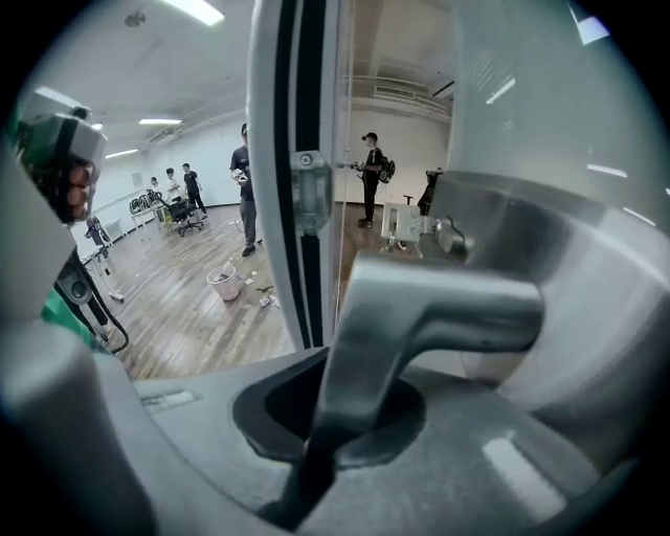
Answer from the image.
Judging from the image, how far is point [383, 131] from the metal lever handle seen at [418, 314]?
~481 cm.

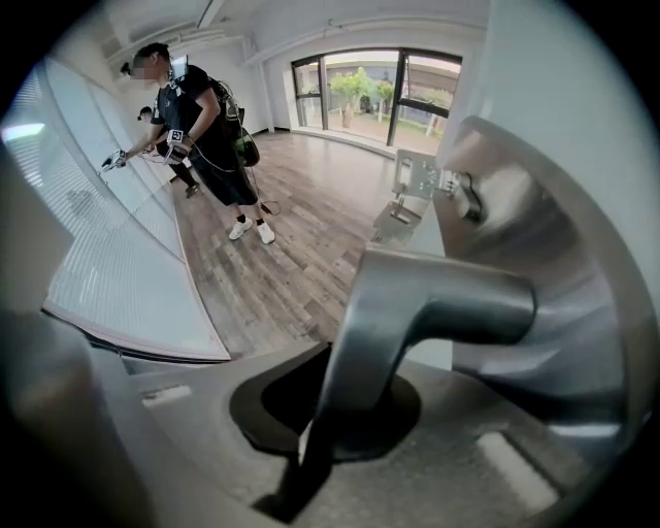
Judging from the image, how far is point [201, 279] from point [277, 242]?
~83 cm.

